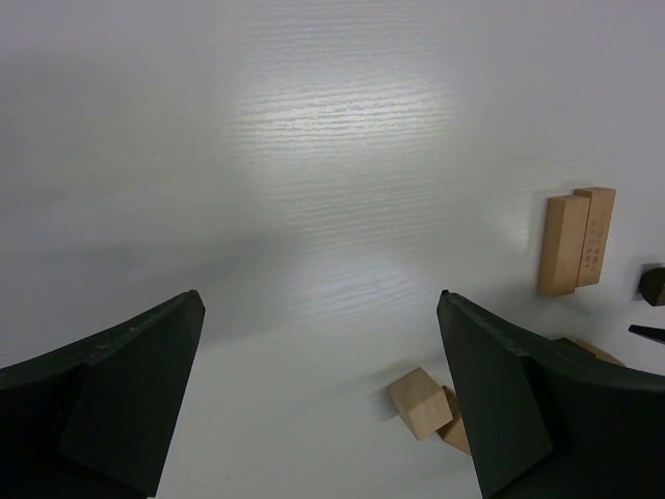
Q: how far forward must the claw go to be level with the tan cube at (421, 402)
A: 1.4cm
Q: Is the tan cube at (421, 402) to your left, gripper-wise?
A: No
